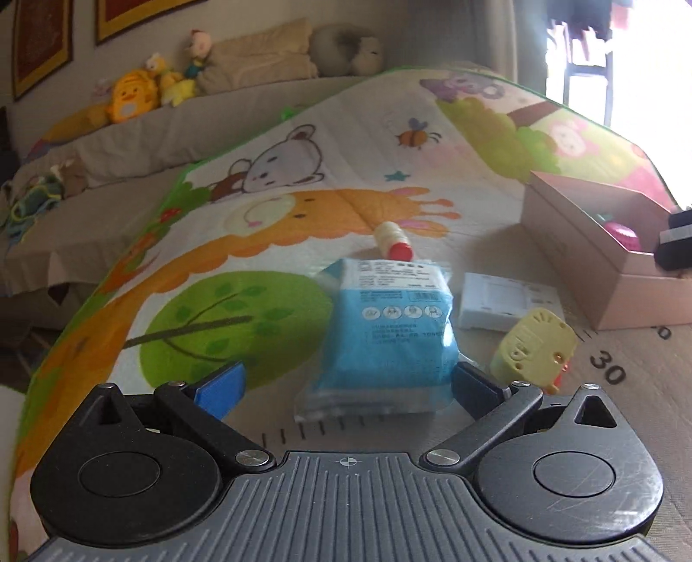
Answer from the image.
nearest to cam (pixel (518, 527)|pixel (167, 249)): pixel (518, 527)
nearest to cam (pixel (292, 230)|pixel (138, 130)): pixel (292, 230)
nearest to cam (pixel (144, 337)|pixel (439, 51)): pixel (144, 337)
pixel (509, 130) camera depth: 487 millimeters
